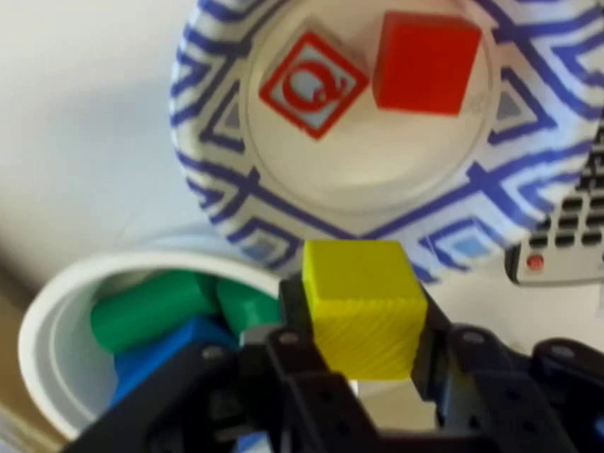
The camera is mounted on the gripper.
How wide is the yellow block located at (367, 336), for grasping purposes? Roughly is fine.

3 cm

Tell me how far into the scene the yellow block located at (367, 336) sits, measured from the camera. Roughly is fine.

15 cm

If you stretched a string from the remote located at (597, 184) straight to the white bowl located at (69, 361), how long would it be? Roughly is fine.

24 cm

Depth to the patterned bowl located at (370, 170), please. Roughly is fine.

23 cm

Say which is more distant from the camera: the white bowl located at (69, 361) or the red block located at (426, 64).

The white bowl

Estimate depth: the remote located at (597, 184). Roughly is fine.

21 cm

